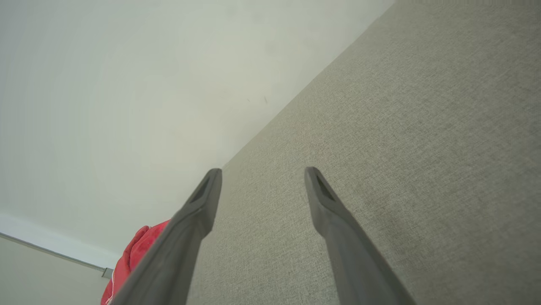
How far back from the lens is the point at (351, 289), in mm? 60
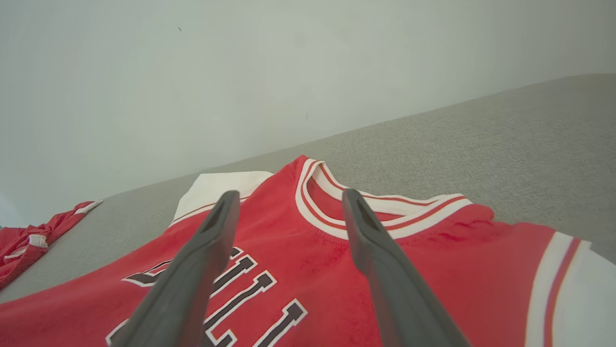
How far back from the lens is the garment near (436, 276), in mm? 150
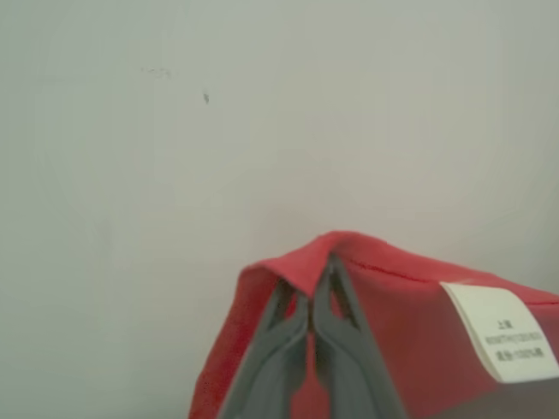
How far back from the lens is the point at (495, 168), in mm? 480
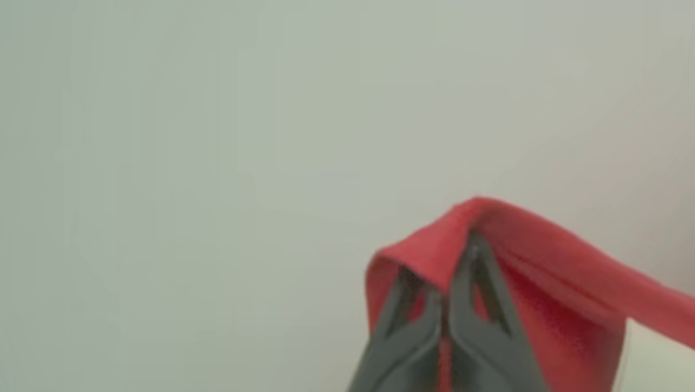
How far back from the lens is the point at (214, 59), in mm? 357
